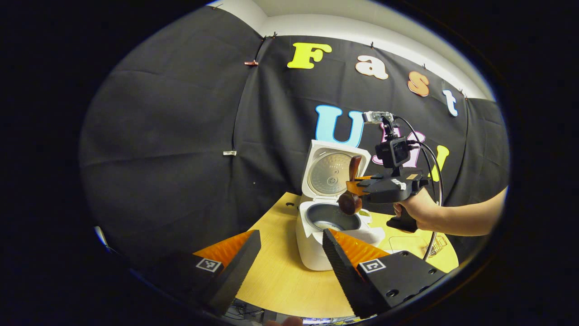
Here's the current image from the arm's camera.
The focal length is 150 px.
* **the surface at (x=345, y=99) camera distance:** 74.5 centimetres
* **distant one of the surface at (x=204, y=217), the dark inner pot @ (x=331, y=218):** The surface at (x=204, y=217)
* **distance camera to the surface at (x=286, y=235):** 51.2 centimetres
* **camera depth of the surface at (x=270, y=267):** 33.8 centimetres
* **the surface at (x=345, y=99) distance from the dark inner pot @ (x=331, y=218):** 74.6 centimetres
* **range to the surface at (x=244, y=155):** 92.0 centimetres
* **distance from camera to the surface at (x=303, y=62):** 73.3 centimetres
